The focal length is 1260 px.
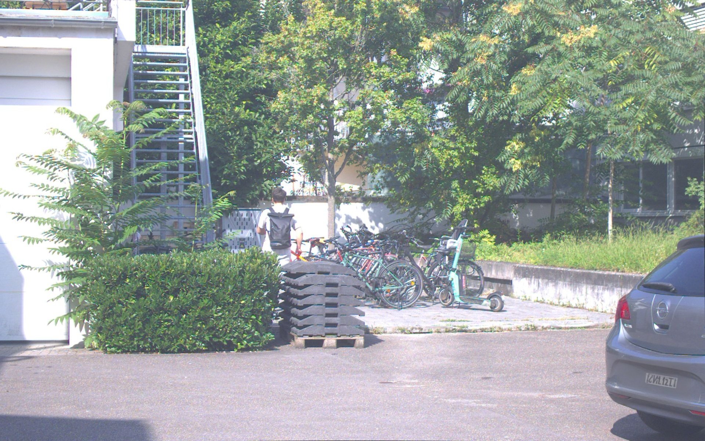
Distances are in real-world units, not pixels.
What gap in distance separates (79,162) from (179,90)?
22.7 ft

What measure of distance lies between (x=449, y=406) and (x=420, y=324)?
618 centimetres

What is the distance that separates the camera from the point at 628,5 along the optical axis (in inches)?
891

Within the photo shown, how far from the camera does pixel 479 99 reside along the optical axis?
23.0 meters

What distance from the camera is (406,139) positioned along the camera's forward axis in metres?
25.9

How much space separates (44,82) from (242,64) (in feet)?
36.1

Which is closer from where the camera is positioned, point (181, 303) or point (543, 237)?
point (181, 303)

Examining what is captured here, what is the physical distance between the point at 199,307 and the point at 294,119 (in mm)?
13833

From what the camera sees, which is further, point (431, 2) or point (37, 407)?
point (431, 2)

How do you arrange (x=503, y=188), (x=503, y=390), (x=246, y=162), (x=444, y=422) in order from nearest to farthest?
(x=444, y=422) → (x=503, y=390) → (x=503, y=188) → (x=246, y=162)

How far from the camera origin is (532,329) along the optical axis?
16594mm

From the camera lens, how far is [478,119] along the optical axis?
76.3 feet

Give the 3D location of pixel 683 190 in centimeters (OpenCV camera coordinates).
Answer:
(708, -55, 2667)

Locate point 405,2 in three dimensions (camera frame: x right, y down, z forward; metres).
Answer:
(1.02, -3.90, 23.12)

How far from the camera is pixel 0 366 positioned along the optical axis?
12197mm

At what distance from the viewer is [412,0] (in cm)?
2205

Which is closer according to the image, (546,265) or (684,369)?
(684,369)

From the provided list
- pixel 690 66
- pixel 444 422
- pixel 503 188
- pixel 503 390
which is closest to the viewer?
pixel 444 422

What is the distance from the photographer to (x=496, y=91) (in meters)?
22.7

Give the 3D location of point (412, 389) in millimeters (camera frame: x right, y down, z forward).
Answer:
(574, 1583, 11578)

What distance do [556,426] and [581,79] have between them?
11.6 m

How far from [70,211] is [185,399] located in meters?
4.82

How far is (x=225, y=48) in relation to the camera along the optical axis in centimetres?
2693
